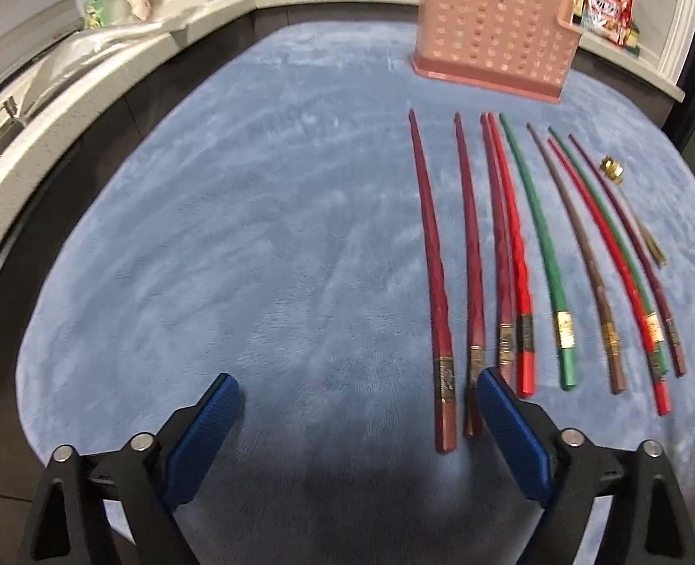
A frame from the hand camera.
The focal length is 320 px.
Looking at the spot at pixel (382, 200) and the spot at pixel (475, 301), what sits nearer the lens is the spot at pixel (475, 301).
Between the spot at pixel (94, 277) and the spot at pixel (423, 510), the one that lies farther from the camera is the spot at pixel (94, 277).
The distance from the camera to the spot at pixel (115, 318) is 14.5 cm.
